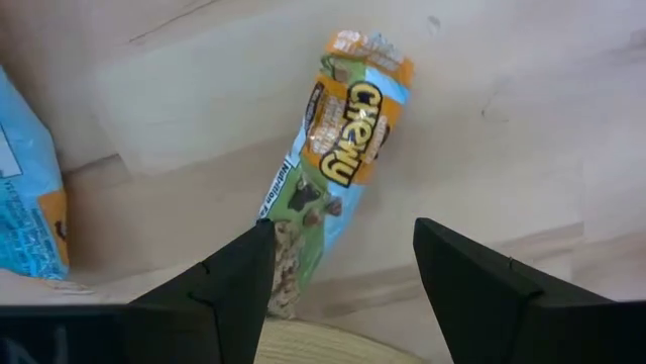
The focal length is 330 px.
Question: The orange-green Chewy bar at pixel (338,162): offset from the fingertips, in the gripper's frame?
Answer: left 0.005 metres, up 0.023 metres and forward 0.008 metres

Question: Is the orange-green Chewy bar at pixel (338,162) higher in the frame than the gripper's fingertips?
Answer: yes

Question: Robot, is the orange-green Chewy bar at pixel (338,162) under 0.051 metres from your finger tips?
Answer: yes

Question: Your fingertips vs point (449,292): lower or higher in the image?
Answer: higher

